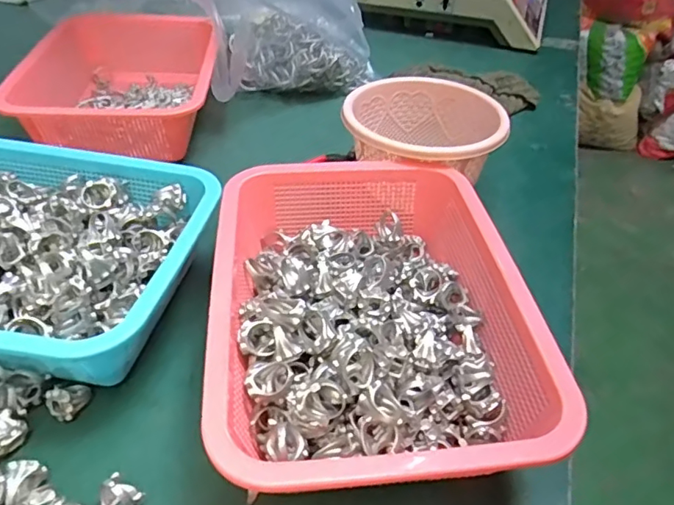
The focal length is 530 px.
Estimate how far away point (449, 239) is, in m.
0.327
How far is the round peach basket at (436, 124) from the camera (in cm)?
51.1
